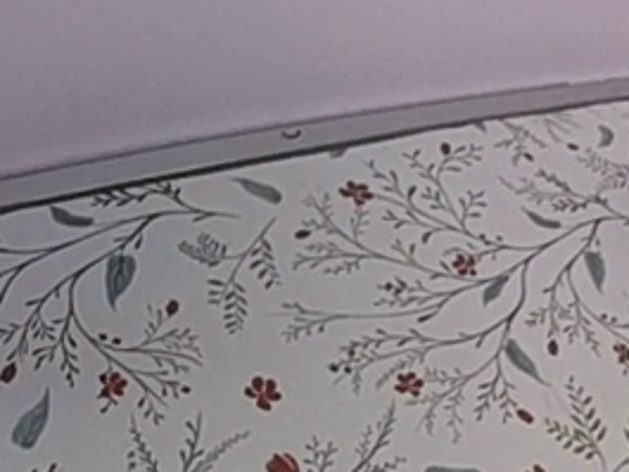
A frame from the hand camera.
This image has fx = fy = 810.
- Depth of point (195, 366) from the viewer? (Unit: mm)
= 376
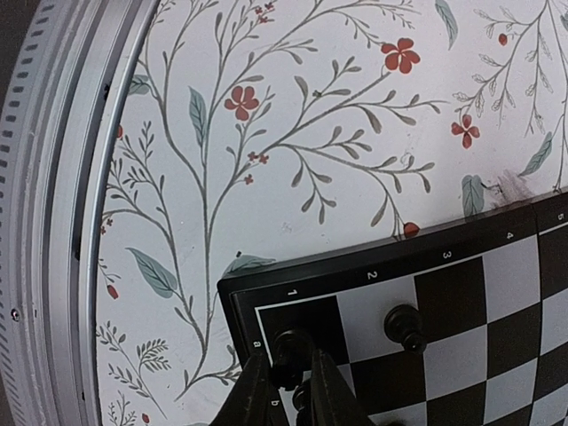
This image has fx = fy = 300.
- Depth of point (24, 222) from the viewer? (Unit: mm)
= 150
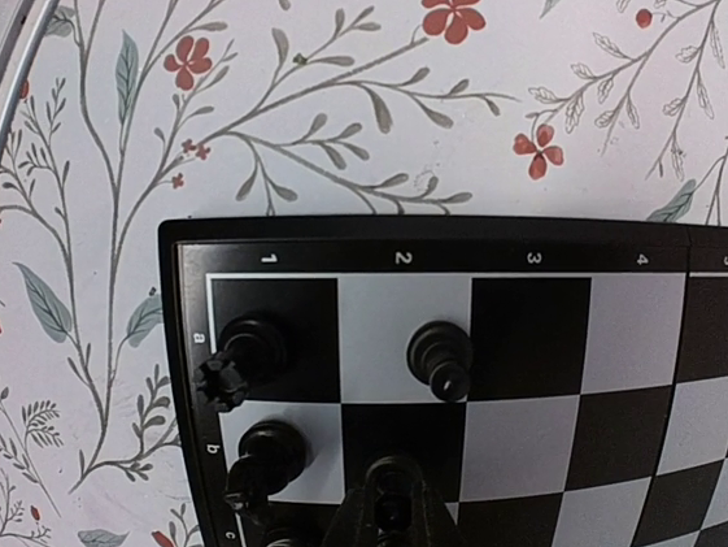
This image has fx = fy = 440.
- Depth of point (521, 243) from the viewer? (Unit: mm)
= 100
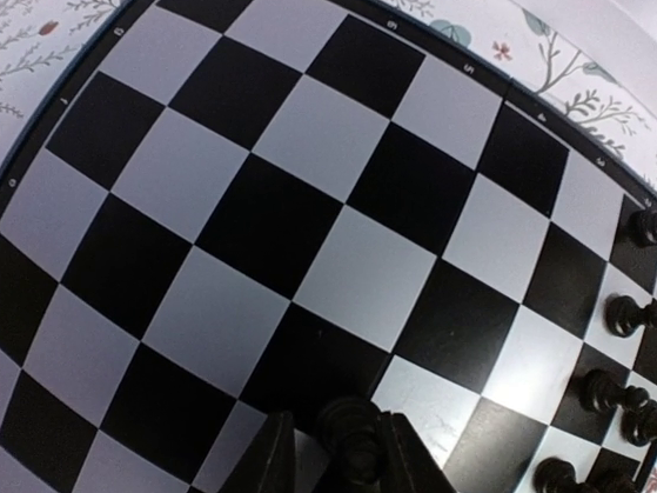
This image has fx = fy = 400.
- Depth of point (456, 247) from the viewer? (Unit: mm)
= 117
